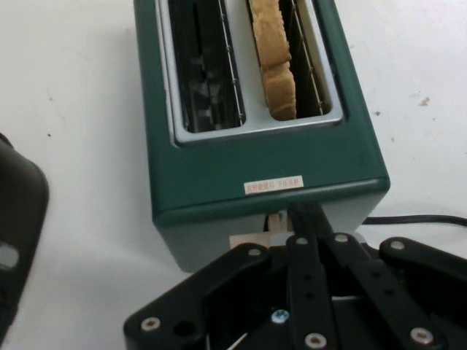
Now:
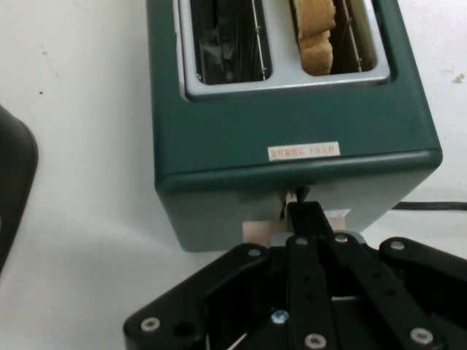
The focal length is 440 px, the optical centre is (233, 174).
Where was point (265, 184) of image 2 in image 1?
[243, 213]
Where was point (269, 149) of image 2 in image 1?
[245, 184]
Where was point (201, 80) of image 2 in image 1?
[188, 128]
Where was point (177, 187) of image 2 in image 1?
[171, 220]
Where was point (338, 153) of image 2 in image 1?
[302, 185]
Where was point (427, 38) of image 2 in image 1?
[395, 67]
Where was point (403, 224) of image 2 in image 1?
[379, 237]
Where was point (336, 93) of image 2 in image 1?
[299, 134]
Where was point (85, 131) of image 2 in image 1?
[89, 168]
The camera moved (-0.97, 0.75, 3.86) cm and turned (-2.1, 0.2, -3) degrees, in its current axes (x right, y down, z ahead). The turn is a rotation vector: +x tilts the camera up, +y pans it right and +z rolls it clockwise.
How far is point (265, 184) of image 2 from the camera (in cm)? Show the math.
In image 1: (243, 213)
Lens distortion: small
Corrected for the turn = (243, 213) rotated by (2.1, -0.2, 3) degrees = (240, 197)
Disparity in x = 240 − 265 = -25 px
Pixels from centre = 240 − 233 = 7 px
Depth = (focal length × move right − pixels from centre × move ahead) / disparity = (440 × (-0.97) − 7 × 3.86) / (-25) = (-426.8 − 27.02) / (-25) = -453.82 / (-25) = 18.2 cm
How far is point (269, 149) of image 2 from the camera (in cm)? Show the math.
In image 1: (245, 184)
Lens distortion: small
Corrected for the turn = (245, 184) rotated by (2.1, -0.2, 3) degrees = (243, 168)
Disparity in x = 243 − 269 = -26 px
Pixels from centre = 243 − 233 = 10 px
Depth = (focal length × move right − pixels from centre × move ahead) / disparity = (440 × (-0.97) − 10 × 3.86) / (-26) = (-426.8 − 38.6) / (-26) = -465.4 / (-26) = 17.9 cm
